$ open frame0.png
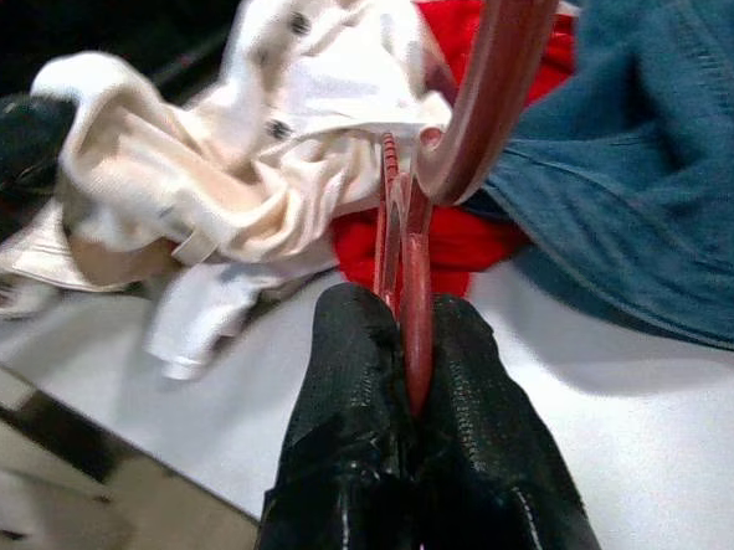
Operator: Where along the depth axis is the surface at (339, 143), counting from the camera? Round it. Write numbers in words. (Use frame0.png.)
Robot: Twenty-seven centimetres.
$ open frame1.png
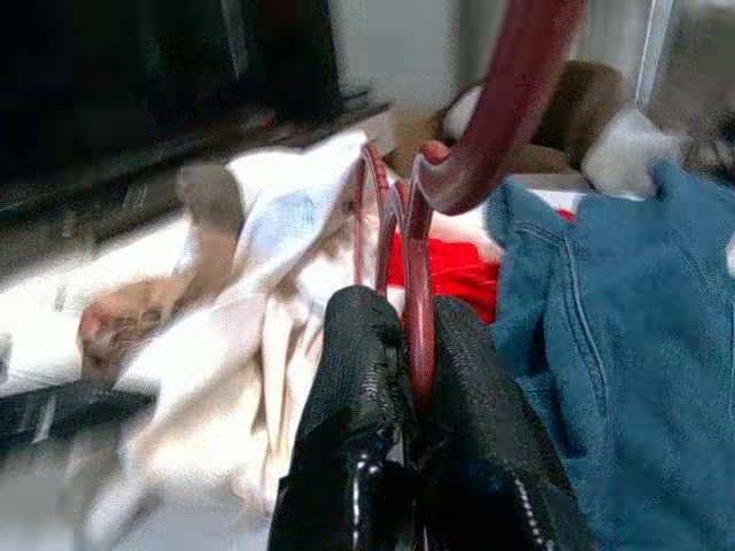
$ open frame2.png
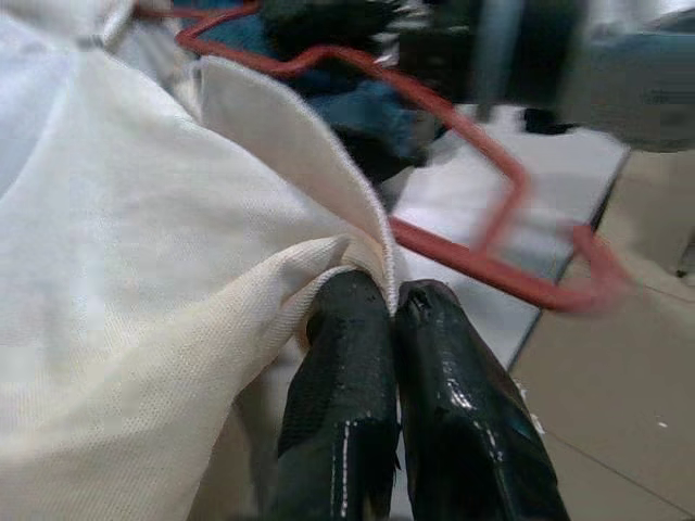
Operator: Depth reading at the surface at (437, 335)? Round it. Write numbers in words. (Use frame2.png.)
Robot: Seven centimetres.
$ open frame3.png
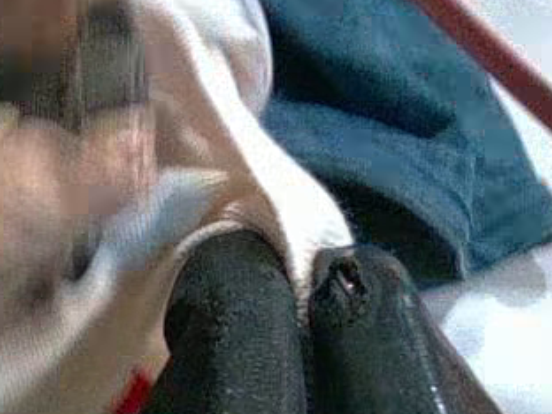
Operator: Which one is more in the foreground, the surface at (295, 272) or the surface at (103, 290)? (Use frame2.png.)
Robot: The surface at (295, 272).
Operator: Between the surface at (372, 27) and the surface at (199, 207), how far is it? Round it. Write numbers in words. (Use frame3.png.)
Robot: Twenty-five centimetres.
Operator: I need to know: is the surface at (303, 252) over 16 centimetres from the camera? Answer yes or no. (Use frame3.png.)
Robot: No.
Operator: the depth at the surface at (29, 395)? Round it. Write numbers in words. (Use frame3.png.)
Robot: Nine centimetres.
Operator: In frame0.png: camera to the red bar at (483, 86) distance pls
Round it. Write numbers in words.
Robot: Five centimetres.
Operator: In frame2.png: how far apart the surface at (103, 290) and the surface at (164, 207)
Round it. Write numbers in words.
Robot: Three centimetres.
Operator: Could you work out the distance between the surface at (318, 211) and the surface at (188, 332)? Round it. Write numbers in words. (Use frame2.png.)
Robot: Four centimetres.
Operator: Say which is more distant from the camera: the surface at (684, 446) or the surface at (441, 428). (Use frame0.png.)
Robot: The surface at (684, 446).
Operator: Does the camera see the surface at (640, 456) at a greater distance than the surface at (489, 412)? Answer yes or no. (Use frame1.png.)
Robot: Yes.
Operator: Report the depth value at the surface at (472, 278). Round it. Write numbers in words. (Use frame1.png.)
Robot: Thirty-five centimetres.
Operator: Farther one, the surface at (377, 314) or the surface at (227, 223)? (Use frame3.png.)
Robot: The surface at (227, 223).
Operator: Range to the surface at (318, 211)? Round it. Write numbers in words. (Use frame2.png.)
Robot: Ten centimetres.
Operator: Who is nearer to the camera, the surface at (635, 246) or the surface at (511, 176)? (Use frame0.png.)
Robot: The surface at (635, 246).
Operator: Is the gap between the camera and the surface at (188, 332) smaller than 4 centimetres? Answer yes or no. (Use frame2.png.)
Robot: No.
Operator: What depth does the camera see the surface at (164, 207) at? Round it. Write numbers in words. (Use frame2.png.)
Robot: Twelve centimetres.
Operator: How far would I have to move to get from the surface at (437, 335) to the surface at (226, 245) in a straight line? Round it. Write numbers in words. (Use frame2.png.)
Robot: Six centimetres.
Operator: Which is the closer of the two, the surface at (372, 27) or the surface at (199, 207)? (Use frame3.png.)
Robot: The surface at (199, 207).
